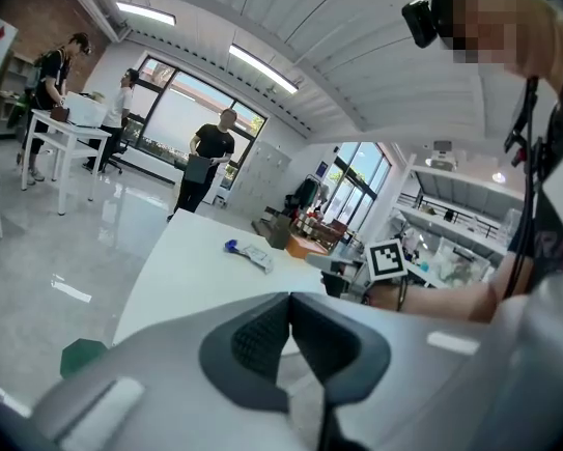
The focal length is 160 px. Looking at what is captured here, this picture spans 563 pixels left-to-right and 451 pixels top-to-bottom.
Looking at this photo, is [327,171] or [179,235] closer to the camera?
[179,235]

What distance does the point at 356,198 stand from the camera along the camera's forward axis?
220.01 inches

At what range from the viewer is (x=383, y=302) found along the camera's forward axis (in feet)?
0.782

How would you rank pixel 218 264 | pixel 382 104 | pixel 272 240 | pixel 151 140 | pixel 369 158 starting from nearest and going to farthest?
pixel 218 264, pixel 272 240, pixel 382 104, pixel 151 140, pixel 369 158

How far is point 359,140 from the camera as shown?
8.602ft

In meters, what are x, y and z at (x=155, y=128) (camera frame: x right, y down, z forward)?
(-2.941, -2.186, 2.646)

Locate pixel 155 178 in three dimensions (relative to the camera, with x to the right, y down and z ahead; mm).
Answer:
(-2854, -1005, 2885)

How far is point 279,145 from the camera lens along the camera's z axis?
11.929ft

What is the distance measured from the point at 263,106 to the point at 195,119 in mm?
1655

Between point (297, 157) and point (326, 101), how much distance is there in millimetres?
1821

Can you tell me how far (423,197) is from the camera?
61.25 inches

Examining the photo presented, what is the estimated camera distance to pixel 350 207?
567.2 cm

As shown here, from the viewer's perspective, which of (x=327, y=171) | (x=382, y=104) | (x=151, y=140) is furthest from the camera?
(x=327, y=171)

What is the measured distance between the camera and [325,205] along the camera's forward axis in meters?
5.230

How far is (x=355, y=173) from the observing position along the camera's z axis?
5176mm

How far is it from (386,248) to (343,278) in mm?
97

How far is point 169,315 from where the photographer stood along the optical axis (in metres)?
0.220

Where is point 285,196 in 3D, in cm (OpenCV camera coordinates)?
(11.4, -80.1, 424.4)

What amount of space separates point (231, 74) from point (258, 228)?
11.630 feet

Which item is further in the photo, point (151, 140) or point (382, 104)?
point (151, 140)

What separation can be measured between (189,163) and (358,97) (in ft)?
8.424

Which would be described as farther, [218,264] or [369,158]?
[369,158]

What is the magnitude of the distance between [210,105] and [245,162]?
5.428ft
